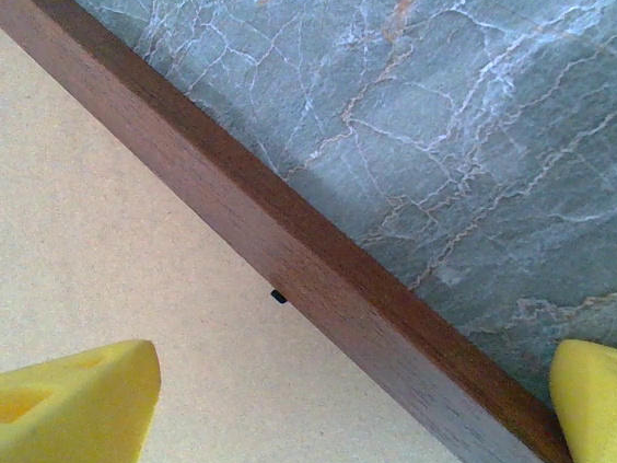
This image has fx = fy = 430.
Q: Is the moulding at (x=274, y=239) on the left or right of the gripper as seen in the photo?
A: left
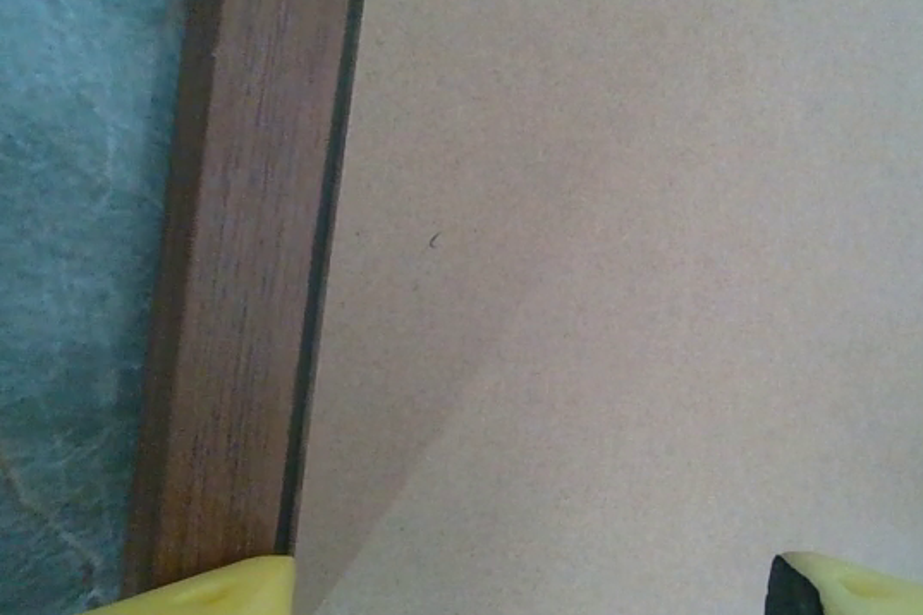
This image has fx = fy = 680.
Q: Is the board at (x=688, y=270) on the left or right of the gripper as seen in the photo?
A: right
